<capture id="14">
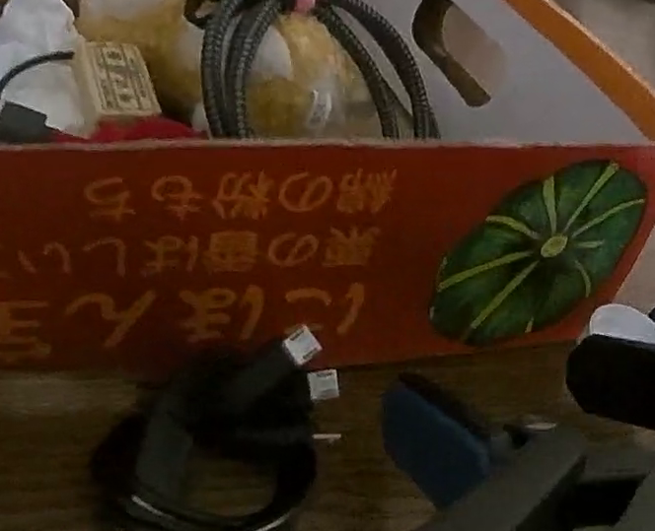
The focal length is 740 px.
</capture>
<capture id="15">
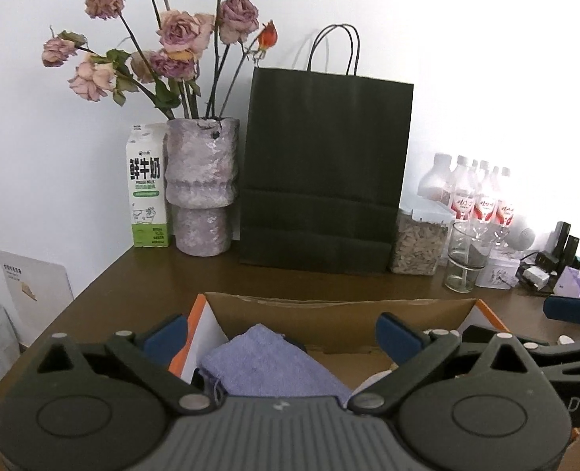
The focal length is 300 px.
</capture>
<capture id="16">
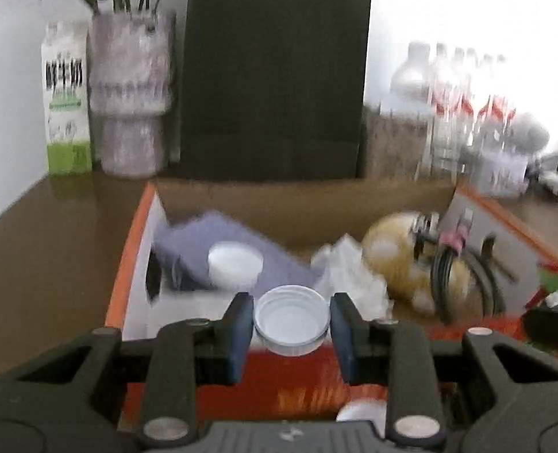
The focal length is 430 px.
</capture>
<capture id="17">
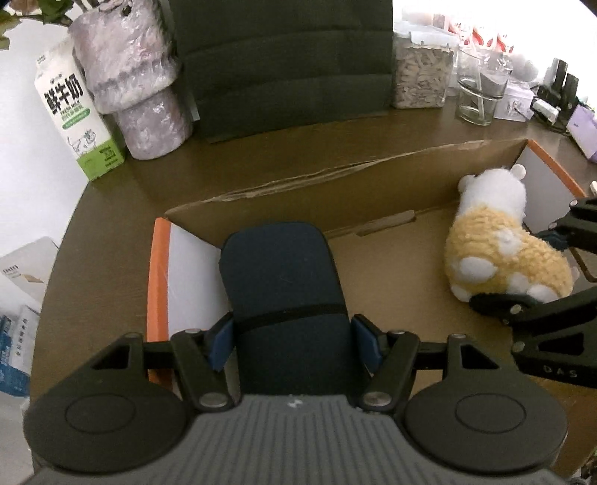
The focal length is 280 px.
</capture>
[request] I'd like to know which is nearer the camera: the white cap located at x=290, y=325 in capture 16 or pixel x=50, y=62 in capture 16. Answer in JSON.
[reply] {"answer": "white cap located at x=290, y=325 in capture 16"}
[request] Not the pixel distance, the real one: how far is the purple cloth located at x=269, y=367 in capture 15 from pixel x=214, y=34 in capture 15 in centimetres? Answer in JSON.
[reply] {"answer_cm": 41.7}
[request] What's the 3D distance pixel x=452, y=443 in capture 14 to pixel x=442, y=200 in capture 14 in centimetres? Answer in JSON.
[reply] {"answer_cm": 5.2}
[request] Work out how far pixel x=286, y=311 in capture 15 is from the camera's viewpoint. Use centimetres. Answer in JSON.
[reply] {"answer_cm": 30.1}
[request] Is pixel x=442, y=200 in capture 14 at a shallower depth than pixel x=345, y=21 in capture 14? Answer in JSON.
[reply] {"answer": true}
